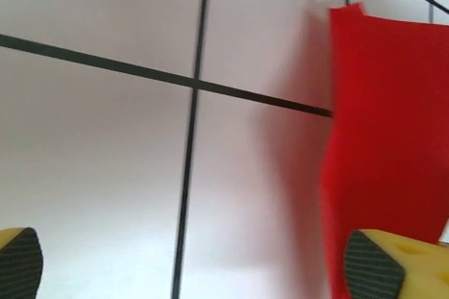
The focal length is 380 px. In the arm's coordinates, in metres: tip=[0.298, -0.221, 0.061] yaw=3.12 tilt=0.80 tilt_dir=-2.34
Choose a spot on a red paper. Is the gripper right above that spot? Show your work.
Red paper: at (416, 84)
Going straight down, the gripper lands at: (109, 214)
Error right in the image: about 0.135 m
Error up in the image: about 0.053 m
Image right, in the arm's axes = (cos(yaw), sin(yaw)) = (cos(3.12), sin(3.12)) = (-1.000, 0.022)
Image up, in the arm's axes = (-sin(yaw), cos(yaw)) = (-0.022, -1.000)
Move = error right * image right + error up * image up = 0.135 * (-1.000, 0.022) + 0.053 * (-0.022, -1.000) = (-0.136, -0.050) m
Goal = tip + move = (0.298, -0.221) + (-0.136, -0.050) = (0.162, -0.271) m
Distance to move = sqrt((-0.136)^2 + (-0.050)^2) = 0.145 m
Lined up (within 0.02 m)? 0.145 >= 0.02, so no
